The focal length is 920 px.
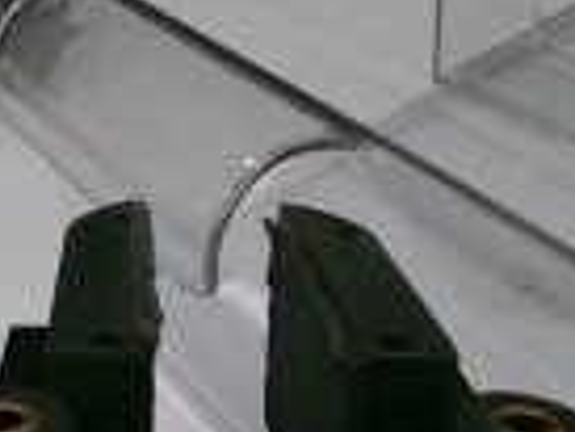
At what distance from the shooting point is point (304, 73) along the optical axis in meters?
0.308

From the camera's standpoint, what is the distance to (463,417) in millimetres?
76

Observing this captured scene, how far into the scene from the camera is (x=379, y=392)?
0.252 ft

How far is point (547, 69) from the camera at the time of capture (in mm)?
298

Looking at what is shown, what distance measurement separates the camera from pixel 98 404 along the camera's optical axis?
76 millimetres

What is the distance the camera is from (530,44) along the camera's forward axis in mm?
301

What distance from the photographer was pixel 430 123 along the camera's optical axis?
0.280m

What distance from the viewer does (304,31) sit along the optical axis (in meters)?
0.330

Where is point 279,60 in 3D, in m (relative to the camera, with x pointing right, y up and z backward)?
(-0.004, 0.052, -0.315)

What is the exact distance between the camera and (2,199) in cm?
26.2
